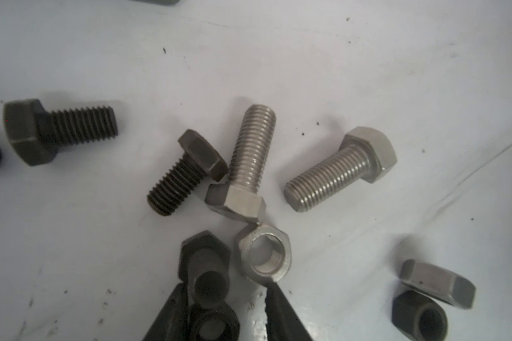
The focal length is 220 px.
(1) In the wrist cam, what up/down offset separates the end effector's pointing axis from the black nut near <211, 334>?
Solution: down: 1.5 centimetres
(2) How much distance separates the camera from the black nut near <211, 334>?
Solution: approximately 9.7 centimetres
